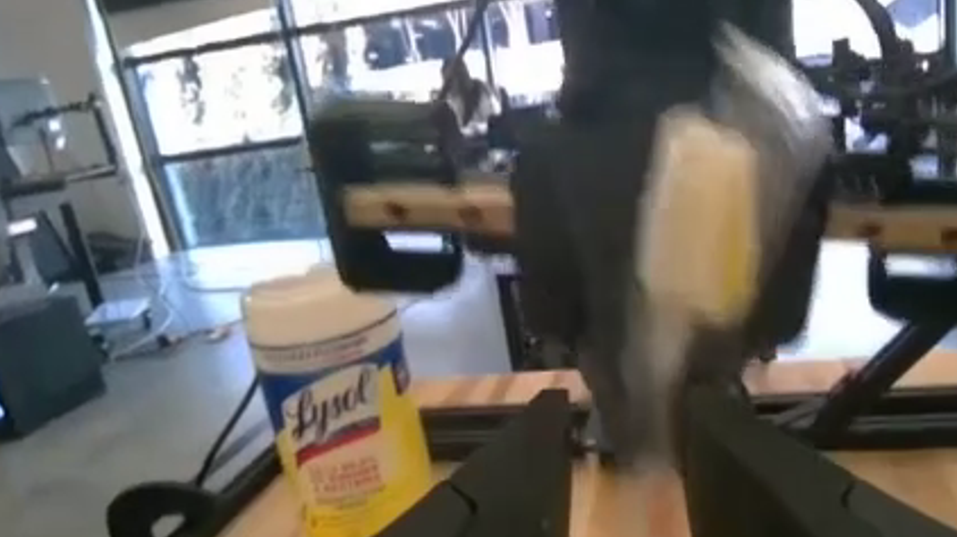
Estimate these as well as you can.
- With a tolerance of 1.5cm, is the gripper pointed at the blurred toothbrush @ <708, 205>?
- Nope
